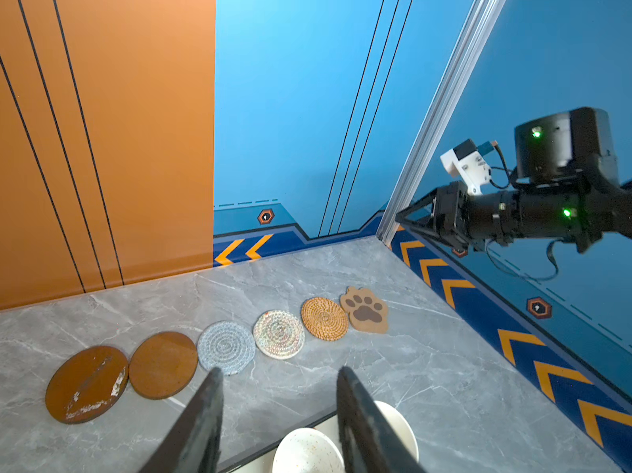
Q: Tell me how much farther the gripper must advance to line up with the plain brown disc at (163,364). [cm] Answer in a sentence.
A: The forward offset of the plain brown disc at (163,364) from the gripper's fingertips along the gripper's pointing direction is 25.6 cm.
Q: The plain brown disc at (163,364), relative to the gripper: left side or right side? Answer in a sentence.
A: With respect to the fingers, the plain brown disc at (163,364) is located on the left.
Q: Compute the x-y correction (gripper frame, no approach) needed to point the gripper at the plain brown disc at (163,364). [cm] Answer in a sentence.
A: Aligning the claw with the plain brown disc at (163,364) in the tool frame takes 19.9 cm to the left and 31.1 cm down.
